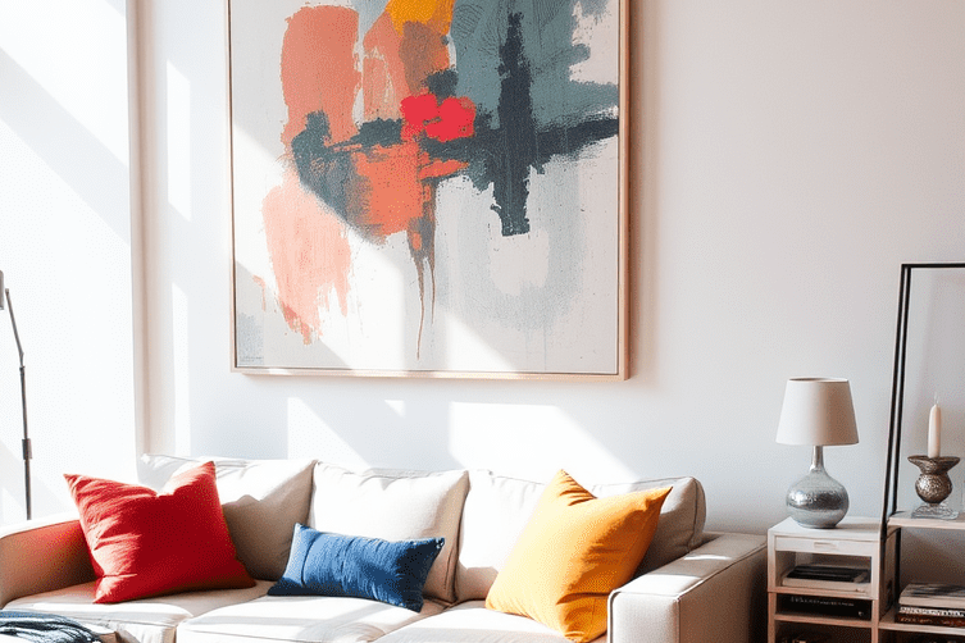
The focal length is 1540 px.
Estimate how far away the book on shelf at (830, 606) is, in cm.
424.2
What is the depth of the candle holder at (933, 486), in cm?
421.5
